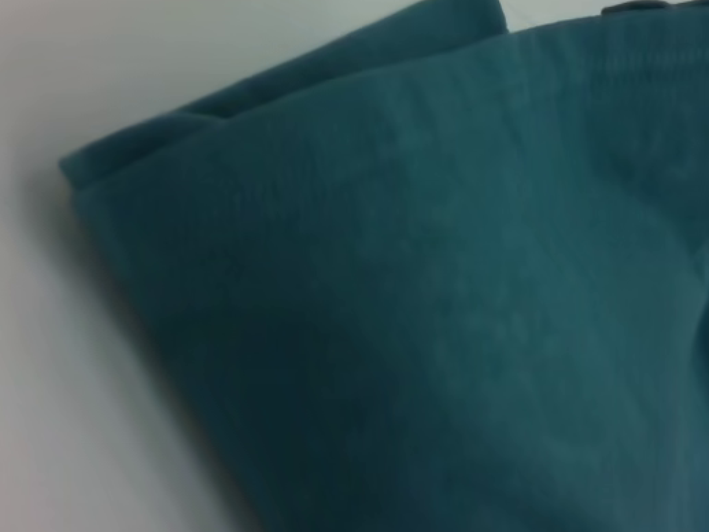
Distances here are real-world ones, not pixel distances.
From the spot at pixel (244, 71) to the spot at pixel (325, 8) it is 5.3 cm.
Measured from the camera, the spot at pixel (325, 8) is 27.5 cm away.
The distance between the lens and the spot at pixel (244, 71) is 23.7 cm.
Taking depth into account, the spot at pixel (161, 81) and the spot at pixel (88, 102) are 2.5 cm apart.
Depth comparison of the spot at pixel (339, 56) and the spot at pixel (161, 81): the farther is the spot at pixel (339, 56).
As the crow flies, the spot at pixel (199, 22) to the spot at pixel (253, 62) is 2.0 cm.
